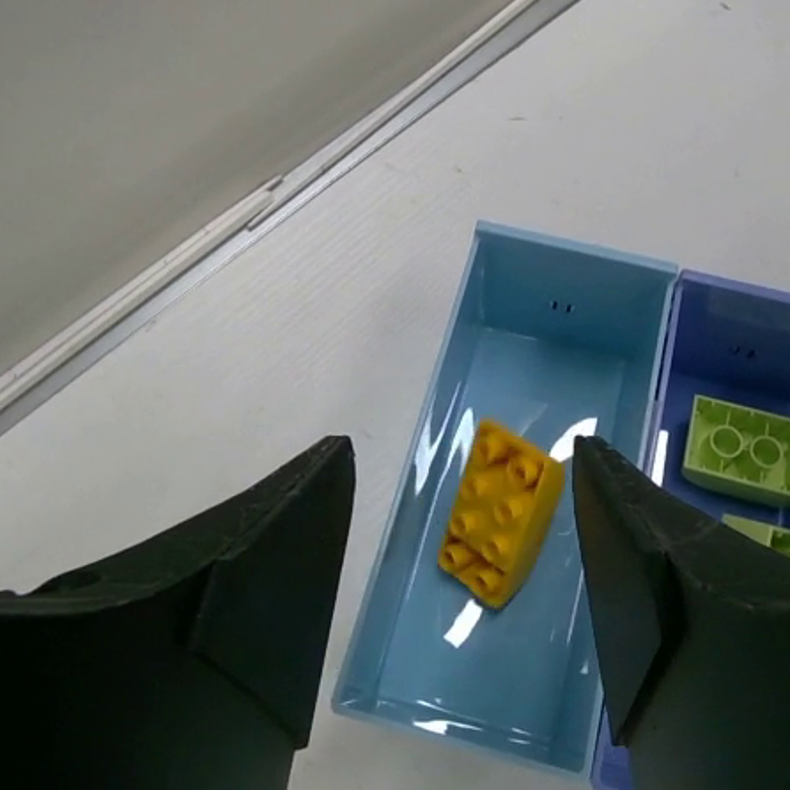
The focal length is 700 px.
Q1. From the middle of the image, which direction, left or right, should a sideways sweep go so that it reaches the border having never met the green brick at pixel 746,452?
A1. Left.

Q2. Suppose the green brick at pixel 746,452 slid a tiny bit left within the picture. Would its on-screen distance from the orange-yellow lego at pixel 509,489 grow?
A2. No.

